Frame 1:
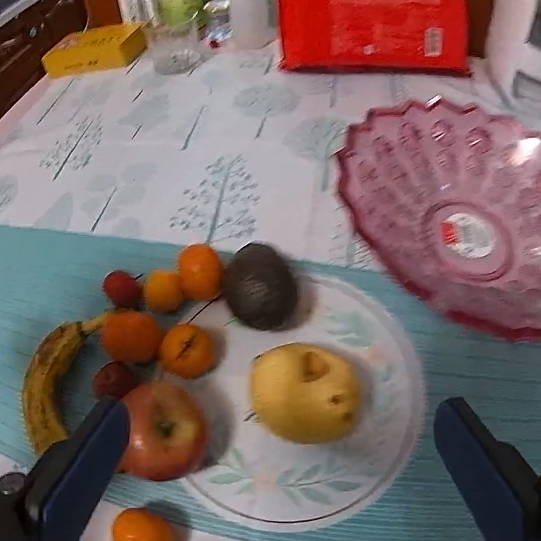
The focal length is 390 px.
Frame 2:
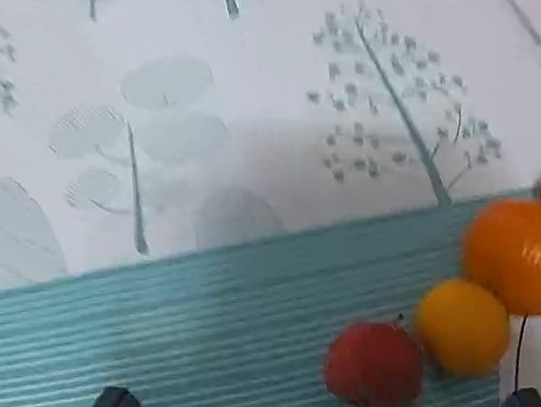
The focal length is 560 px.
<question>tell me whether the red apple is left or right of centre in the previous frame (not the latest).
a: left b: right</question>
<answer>a: left</answer>
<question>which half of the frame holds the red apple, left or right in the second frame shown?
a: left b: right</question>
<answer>b: right</answer>
